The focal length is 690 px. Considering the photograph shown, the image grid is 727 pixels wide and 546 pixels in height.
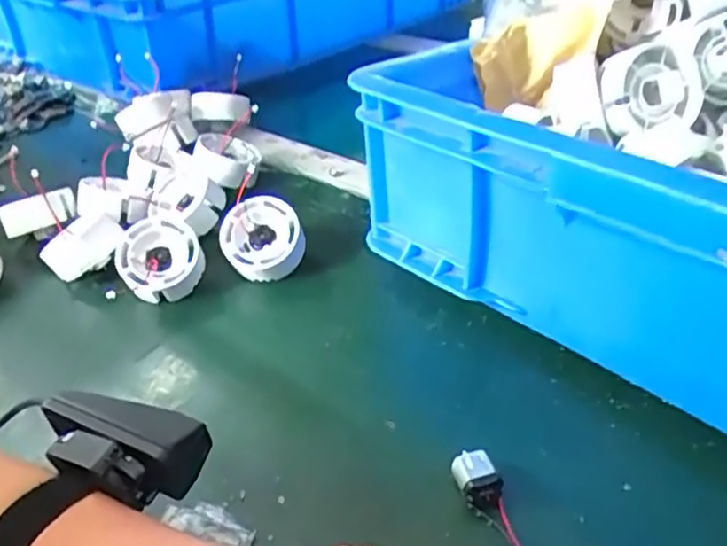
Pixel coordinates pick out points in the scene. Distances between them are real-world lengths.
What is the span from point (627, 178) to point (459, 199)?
118 mm

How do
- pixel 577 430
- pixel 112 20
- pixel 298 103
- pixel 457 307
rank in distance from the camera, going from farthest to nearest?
pixel 298 103, pixel 112 20, pixel 457 307, pixel 577 430

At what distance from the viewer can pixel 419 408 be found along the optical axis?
37.4cm

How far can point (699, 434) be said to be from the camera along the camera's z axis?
33.6 cm

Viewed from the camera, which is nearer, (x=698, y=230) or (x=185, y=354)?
(x=698, y=230)

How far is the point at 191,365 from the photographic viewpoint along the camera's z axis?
17.75 inches

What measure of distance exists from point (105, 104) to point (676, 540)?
0.68 m

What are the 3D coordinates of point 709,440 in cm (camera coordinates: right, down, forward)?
(16.8, 8.1, 33.3)

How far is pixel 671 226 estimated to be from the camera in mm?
268

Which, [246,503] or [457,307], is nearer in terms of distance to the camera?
[246,503]

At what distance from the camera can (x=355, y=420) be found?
37.5 centimetres

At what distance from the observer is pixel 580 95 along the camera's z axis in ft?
1.34

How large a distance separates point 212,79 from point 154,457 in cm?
55.2

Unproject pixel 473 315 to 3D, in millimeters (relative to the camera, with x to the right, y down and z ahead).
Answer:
(67, 26, 415)

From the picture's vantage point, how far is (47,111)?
2.436 feet

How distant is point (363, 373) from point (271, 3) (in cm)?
58.3

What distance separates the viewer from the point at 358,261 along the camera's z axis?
1.524 ft

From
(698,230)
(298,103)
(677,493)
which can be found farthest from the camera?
(298,103)

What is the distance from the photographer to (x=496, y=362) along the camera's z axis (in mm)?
399

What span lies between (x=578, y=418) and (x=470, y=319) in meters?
0.09

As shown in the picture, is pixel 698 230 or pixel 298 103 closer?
pixel 698 230

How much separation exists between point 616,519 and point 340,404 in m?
0.15

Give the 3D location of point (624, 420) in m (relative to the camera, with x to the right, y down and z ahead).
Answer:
(0.138, 0.078, 0.361)
